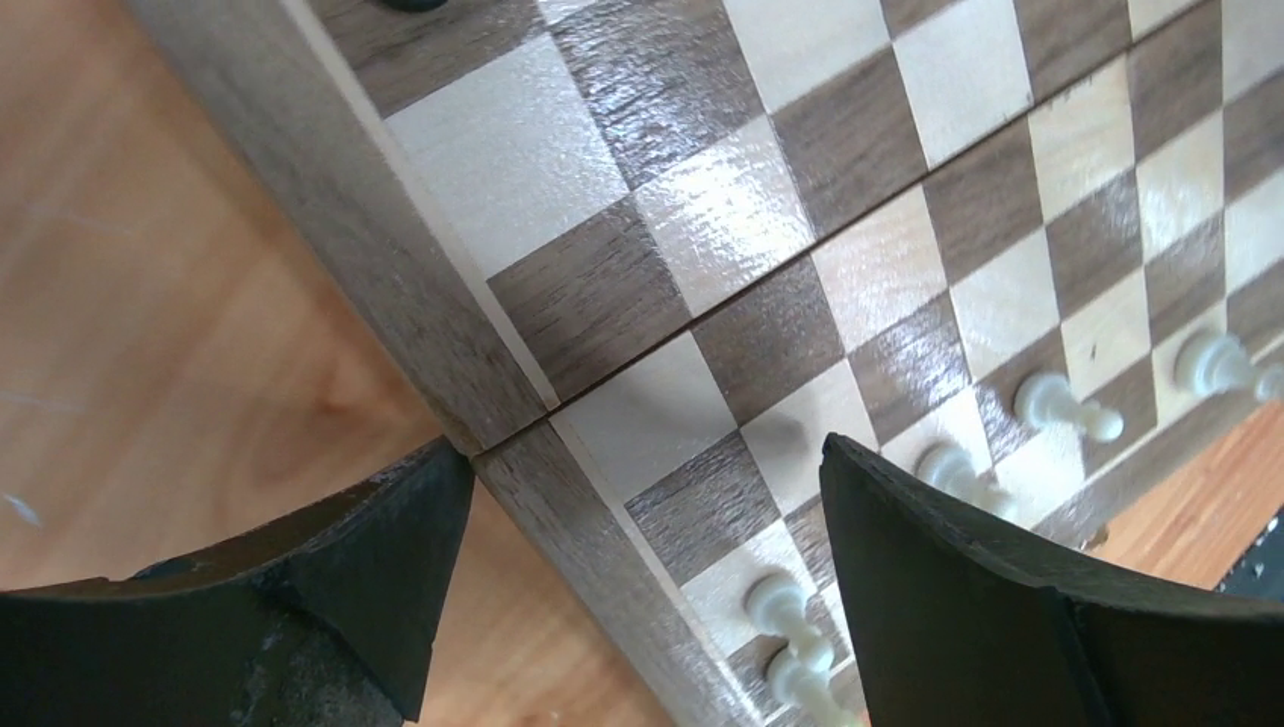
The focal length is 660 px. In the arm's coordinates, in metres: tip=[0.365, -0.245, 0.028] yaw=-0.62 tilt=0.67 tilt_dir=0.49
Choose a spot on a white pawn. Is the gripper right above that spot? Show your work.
White pawn: at (1215, 364)
Going straight down, the gripper lands at: (647, 446)
Offset right in the image: about 0.177 m
Offset up in the image: about 0.008 m
Image right, in the arm's axes = (cos(yaw), sin(yaw)) = (cos(-0.62), sin(-0.62)) = (0.814, -0.581)
Image up, in the arm's axes = (-sin(yaw), cos(yaw)) = (0.581, 0.814)
Move = offset right * image right + offset up * image up = 0.177 * (0.814, -0.581) + 0.008 * (0.581, 0.814) = (0.149, -0.096) m
New position = tip + move = (0.365, -0.245) + (0.149, -0.096) = (0.514, -0.341) m
Length of the move = sqrt(0.149^2 + (-0.096)^2) = 0.177 m
Lined up (within 0.02 m)? 0.177 >= 0.02, so no
